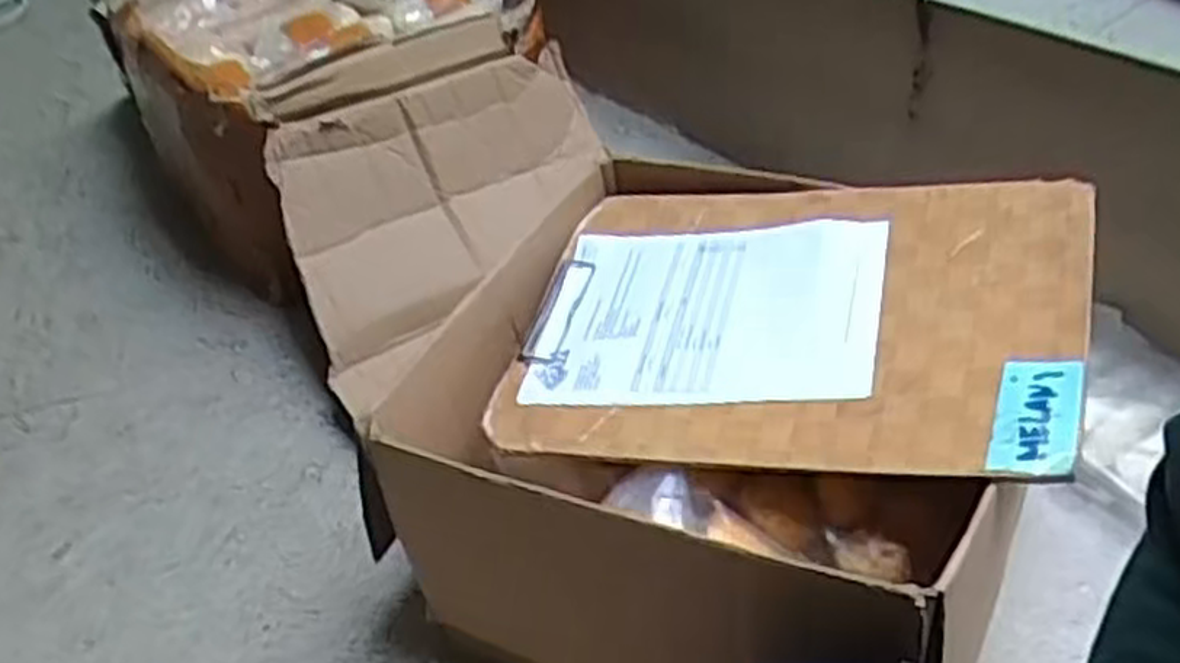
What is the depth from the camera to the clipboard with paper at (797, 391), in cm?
63.4
